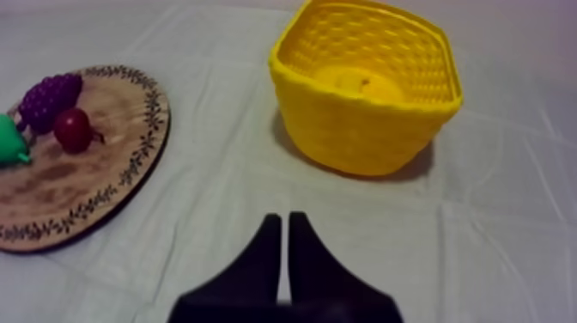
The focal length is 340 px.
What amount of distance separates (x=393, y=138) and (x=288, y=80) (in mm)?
102

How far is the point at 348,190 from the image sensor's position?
1.077 ft

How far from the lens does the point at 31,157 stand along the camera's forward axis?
12.52 inches

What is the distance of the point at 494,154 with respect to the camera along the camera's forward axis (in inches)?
15.02

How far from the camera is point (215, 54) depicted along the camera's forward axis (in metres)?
0.469

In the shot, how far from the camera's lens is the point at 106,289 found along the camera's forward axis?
0.775 feet

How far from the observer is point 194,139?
1.167ft

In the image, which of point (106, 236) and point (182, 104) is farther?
point (182, 104)

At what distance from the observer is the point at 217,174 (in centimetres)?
32.8

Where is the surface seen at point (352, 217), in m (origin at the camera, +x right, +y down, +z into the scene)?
(0.051, 0.052, 0.308)

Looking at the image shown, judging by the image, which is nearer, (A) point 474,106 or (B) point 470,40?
(A) point 474,106

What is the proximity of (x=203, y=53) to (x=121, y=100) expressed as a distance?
147 millimetres

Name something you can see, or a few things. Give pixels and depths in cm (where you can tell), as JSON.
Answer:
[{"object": "yellow basket", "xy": [364, 141], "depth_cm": 28.8}, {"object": "banana", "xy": [361, 85]}]

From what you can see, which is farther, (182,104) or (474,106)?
(474,106)

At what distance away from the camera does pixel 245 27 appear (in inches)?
20.93

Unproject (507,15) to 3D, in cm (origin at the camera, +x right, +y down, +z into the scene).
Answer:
(40.8, -28.9, 51.3)

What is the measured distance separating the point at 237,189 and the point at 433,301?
0.687 feet

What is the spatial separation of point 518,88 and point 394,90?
0.902 feet
